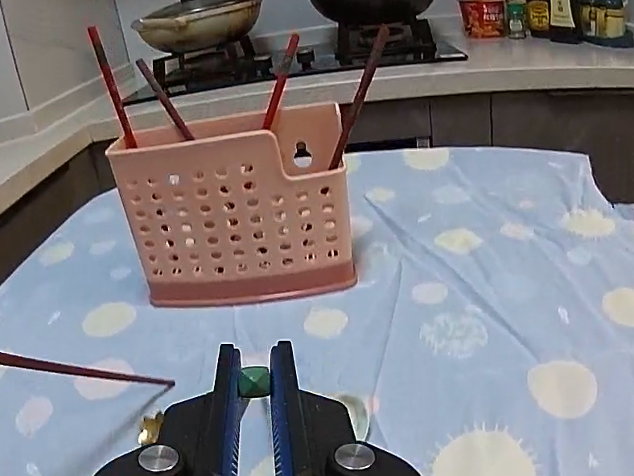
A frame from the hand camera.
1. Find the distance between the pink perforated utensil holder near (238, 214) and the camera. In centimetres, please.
39 centimetres
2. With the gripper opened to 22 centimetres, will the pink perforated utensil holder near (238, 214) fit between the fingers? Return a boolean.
True
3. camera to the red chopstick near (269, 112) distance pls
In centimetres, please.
40 centimetres
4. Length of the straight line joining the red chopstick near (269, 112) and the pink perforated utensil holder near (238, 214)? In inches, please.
3 inches
